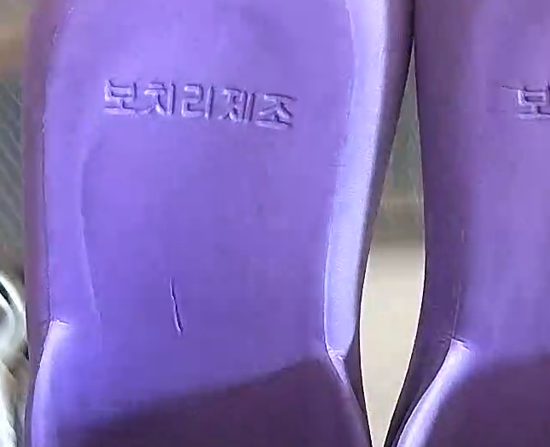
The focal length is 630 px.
depth order pixel (x=58, y=244) vs pixel (x=20, y=30) - farther: pixel (x=20, y=30)
lens-to-pixel (x=11, y=438) distance: 502 millimeters
pixel (x=88, y=247) distance from viewpoint: 134 millimeters
viewer distance to pixel (x=2, y=51): 316 millimeters
sensor-to-pixel (x=59, y=314) distance: 134 millimeters
